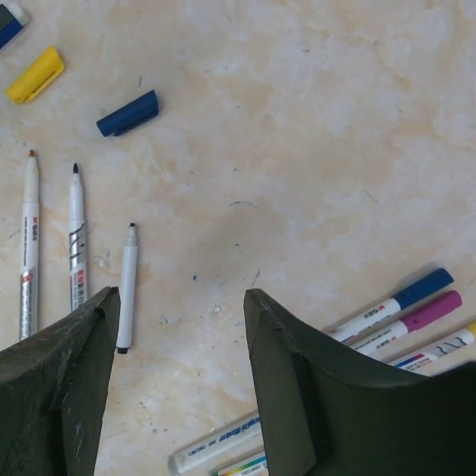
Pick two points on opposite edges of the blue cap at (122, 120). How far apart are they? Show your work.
Actual size ≈ 4.0 cm
Opposite edges: (101, 132), (157, 101)
Size in pixels = √((157 − 101)² + (132 − 101)²) = 64 px
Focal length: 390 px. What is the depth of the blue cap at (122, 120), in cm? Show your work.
Distance from the camera = focal length × actual size ÷ size in pixels = 390 × 4.0 ÷ 64 = 24.4 cm
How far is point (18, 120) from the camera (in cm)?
24.9
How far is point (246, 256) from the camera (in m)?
0.26
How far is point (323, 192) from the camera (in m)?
0.26
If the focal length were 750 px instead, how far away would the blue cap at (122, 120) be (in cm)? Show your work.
Distance from the camera = focal length × actual size ÷ size in pixels = 750 × 4.0 ÷ 64 = 46.9 cm
